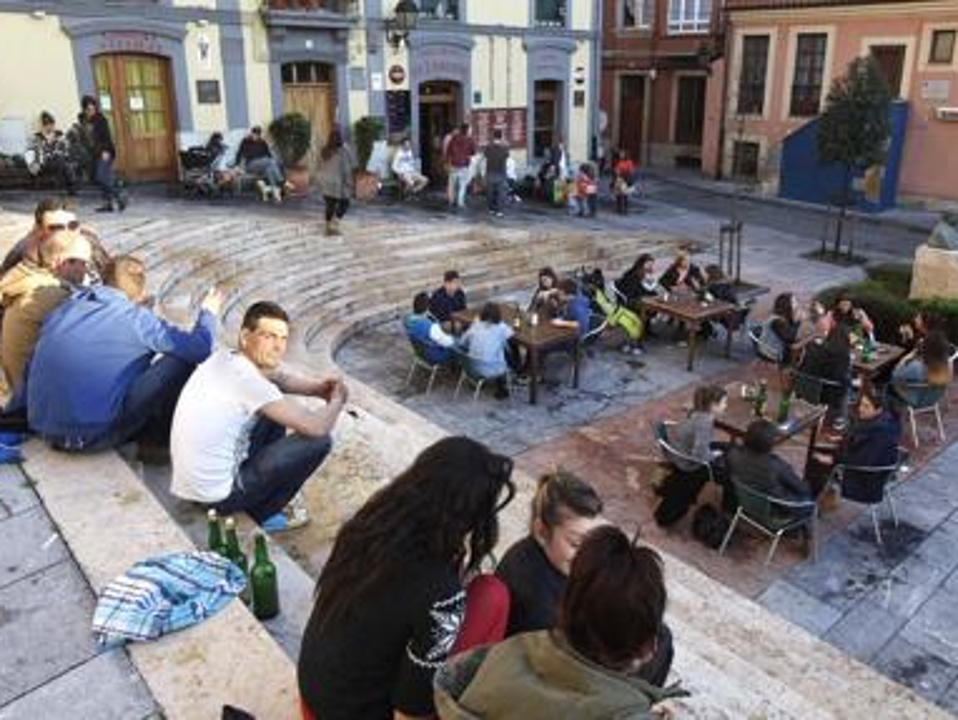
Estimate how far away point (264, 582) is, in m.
3.631
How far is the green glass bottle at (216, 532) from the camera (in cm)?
388.3
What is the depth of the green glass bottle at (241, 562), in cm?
381.6
